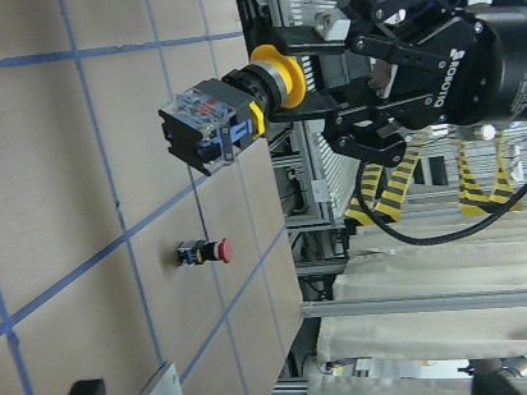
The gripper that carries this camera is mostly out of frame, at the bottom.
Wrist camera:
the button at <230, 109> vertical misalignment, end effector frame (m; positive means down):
-0.076
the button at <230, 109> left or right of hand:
left
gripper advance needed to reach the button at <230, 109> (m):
0.210
